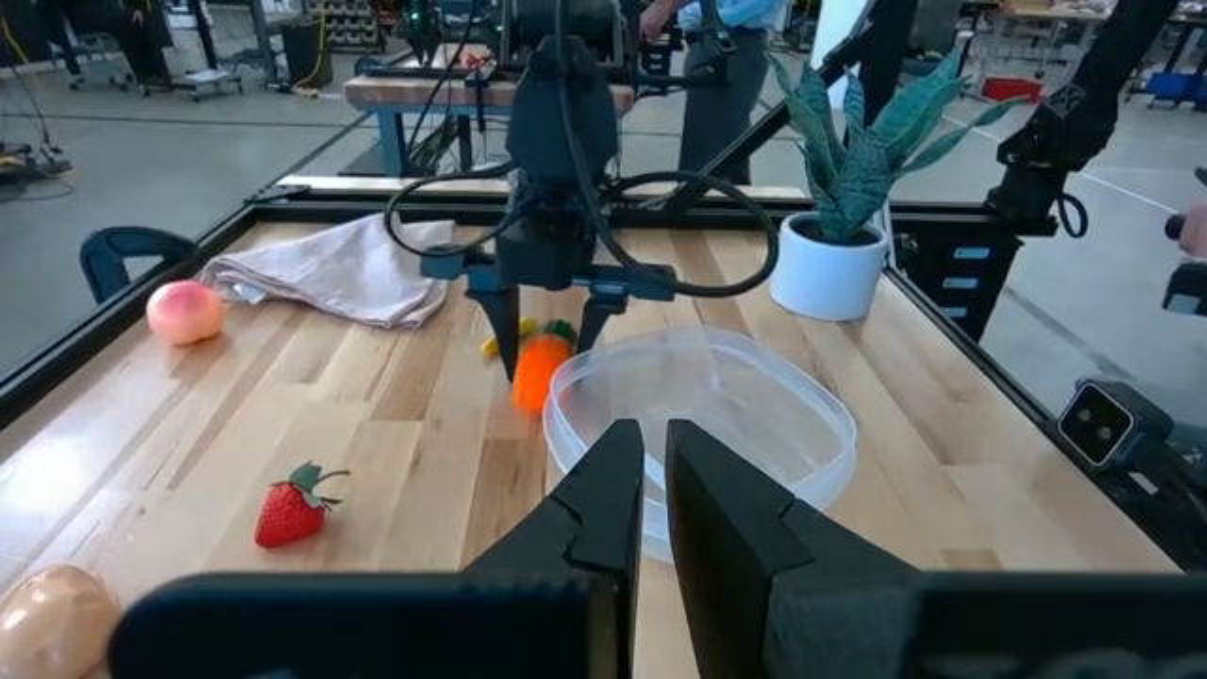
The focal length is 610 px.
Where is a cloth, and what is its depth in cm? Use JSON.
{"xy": [342, 270], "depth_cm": 57.1}
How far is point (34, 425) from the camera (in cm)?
40.3
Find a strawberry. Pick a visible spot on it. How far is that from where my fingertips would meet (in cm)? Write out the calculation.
Where the fingertips would meet: at (664, 451), depth ≈ 11.0 cm
Strawberry: at (295, 510), depth ≈ 32.6 cm
Forward = object depth - fingertip depth = 32.6 - 11.0 = 21.6 cm
Right of the fingertips ≈ -17.8 cm
Down from the fingertips ≈ 7.0 cm
Straight-line distance = sqrt(forward^2 + right^2 + down^2) = sqrt(21.6^2 + (-17.8)^2 + 7.0^2) = 28.9 cm
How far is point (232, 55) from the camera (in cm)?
492.5
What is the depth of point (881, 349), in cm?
52.0
